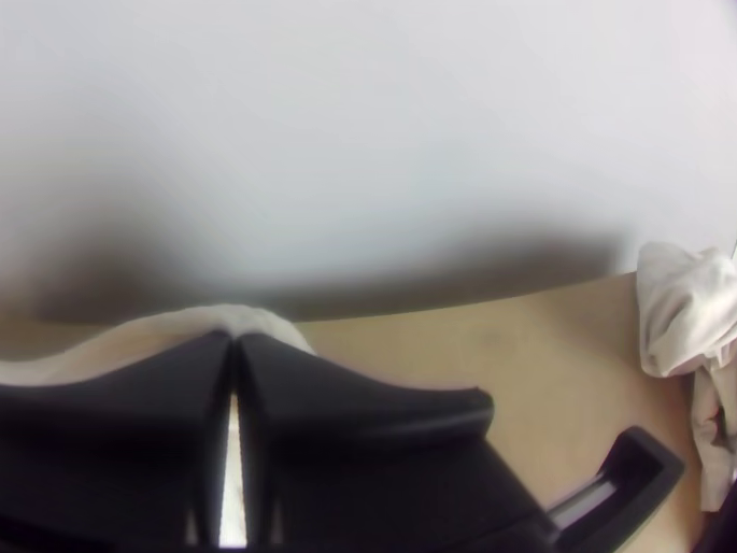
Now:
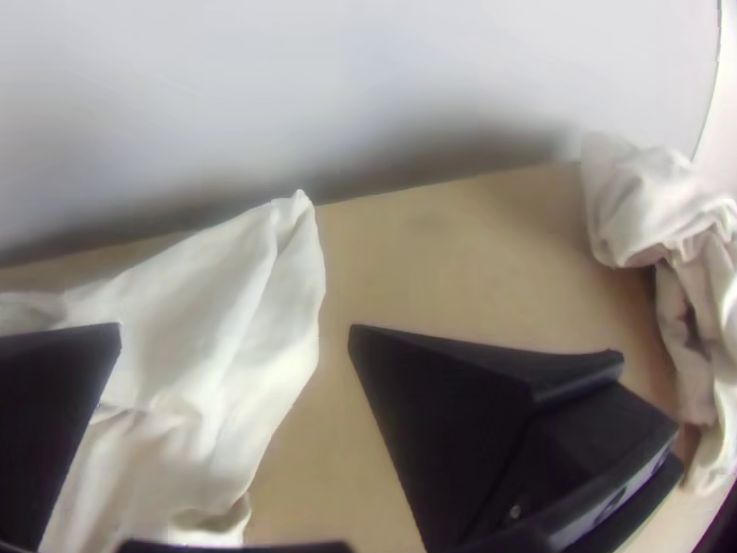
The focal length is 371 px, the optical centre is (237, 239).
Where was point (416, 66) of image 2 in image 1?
[491, 178]
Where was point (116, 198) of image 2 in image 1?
[185, 278]
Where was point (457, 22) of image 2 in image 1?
[532, 134]
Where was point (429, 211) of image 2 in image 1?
[495, 326]
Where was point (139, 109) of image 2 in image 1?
[222, 197]
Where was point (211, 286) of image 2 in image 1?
hidden
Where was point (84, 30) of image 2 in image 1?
[176, 111]
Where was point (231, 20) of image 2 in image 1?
[323, 122]
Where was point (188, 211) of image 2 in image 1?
[255, 300]
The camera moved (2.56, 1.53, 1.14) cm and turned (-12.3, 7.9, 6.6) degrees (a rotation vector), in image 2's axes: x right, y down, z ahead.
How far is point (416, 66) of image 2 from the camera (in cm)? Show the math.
In image 1: (491, 178)
Lens distortion: too large to triangulate
Depth by eye ≈ 31.2 cm
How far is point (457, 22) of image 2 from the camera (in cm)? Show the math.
In image 1: (532, 134)
Lens distortion: too large to triangulate
Depth by eye ≈ 26.3 cm
